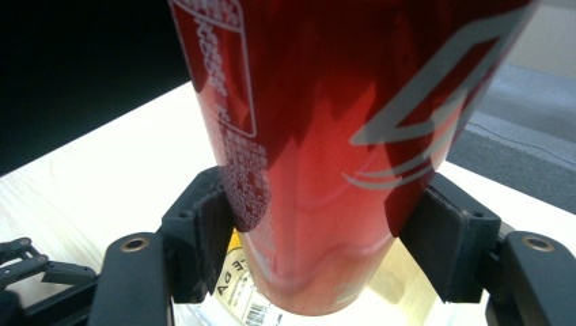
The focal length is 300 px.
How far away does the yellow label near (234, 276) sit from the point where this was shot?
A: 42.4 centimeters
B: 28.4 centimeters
B: 28.4 centimeters
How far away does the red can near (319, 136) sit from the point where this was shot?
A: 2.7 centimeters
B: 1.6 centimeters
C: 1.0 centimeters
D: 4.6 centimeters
D: 4.6 centimeters
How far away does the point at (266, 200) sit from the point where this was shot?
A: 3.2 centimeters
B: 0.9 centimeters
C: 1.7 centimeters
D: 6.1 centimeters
D: 6.1 centimeters
